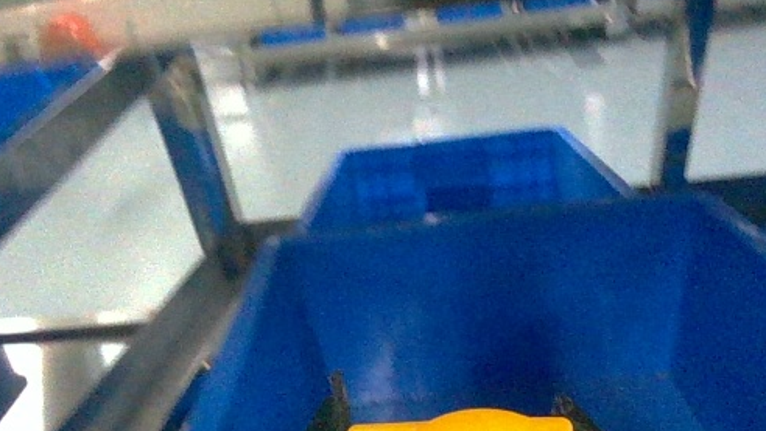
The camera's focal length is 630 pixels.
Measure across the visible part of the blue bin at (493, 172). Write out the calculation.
True size ≈ 33.9 cm
Endpoints: (317, 193), (600, 160)
Apparent size = sqrt((600 - 317)^2 + (193 - 160)^2) = 285 px
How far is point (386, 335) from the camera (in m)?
0.548
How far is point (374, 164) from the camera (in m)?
0.898
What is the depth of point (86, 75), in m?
0.707
